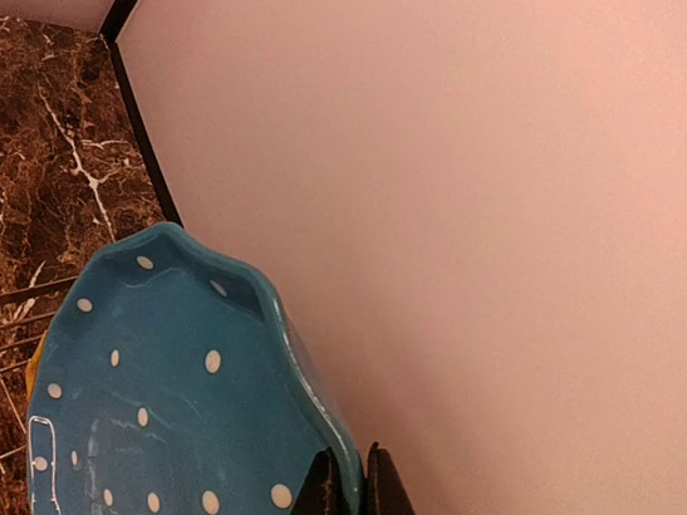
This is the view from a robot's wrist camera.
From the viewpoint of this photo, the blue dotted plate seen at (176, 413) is 13 cm away.
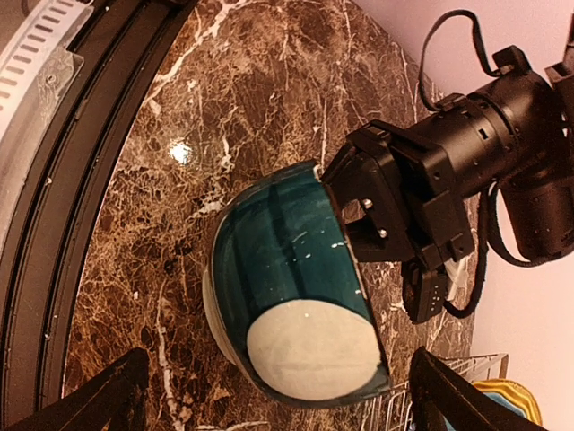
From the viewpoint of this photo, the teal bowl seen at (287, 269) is 9 cm away.
